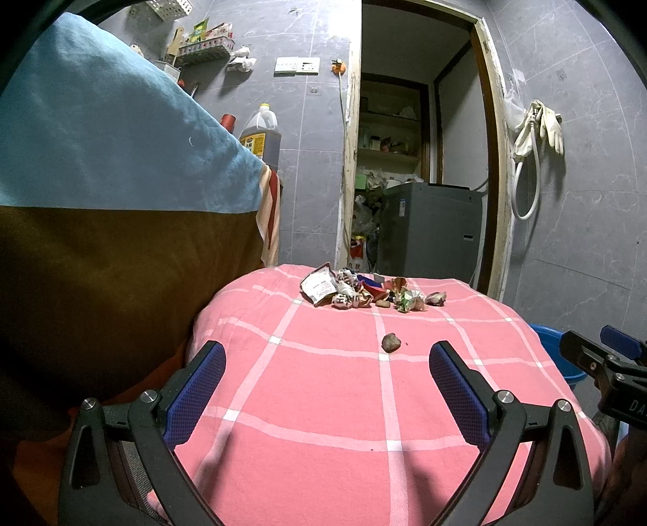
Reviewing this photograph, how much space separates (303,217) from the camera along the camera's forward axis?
85.2cm

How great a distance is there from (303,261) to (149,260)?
27.74 inches

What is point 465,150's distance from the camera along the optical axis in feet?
4.59

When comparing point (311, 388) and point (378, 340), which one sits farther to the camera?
point (378, 340)

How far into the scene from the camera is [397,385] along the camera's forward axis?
184mm

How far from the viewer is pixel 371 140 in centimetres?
197.7

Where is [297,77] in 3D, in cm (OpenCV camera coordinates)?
(-10.6, -75.1, 73.1)

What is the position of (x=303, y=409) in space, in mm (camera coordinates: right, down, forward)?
(-15, 95, 155)

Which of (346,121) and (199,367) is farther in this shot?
(346,121)

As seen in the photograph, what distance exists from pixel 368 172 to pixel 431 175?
1.860 ft

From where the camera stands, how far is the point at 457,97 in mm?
1344

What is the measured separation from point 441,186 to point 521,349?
1.17 meters

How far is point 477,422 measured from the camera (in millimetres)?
60

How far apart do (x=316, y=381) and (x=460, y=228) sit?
1347mm

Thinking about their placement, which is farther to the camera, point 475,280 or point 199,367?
point 475,280

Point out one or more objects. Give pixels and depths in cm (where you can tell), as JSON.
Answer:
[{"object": "pink checked cloth", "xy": [323, 404], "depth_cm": 16.1}, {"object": "blue bucket", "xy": [554, 347]}]

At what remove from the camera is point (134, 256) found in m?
0.17

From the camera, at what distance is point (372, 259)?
1838 millimetres
